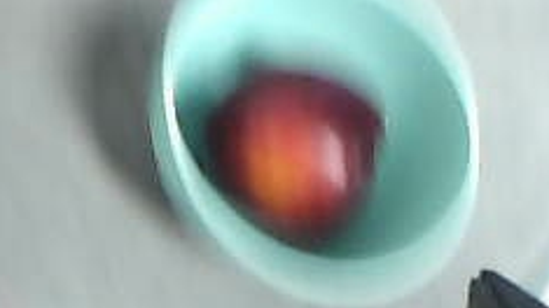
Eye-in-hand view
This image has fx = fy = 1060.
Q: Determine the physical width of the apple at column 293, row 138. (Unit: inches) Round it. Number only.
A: 2
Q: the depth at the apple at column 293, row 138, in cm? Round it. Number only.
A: 35
